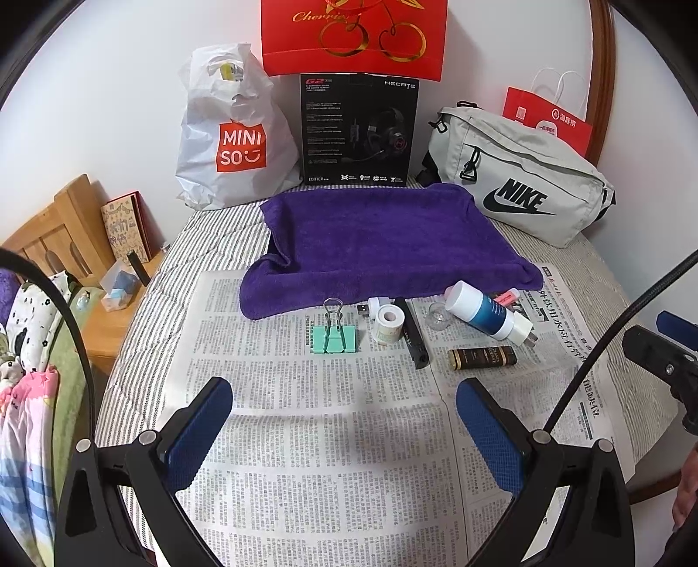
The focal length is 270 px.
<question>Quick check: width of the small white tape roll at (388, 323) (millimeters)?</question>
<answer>28</answer>
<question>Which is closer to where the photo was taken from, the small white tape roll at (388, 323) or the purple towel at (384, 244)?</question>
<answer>small white tape roll</answer>
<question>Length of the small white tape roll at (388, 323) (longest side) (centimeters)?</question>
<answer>4.1</answer>
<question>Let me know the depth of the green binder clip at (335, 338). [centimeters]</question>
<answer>25.9</answer>
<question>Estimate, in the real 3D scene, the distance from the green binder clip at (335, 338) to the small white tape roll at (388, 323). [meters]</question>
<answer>0.054</answer>
